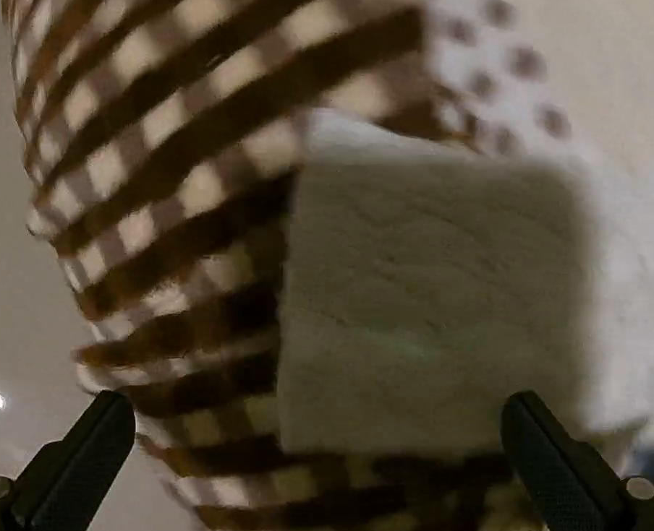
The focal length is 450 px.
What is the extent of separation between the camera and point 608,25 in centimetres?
12.1

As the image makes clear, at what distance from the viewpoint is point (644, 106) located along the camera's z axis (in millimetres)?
124

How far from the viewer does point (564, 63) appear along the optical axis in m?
0.124

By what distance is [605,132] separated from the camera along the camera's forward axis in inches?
4.94

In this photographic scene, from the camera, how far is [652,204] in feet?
0.413

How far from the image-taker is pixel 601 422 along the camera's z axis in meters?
0.128

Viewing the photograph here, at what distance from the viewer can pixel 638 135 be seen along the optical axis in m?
0.125
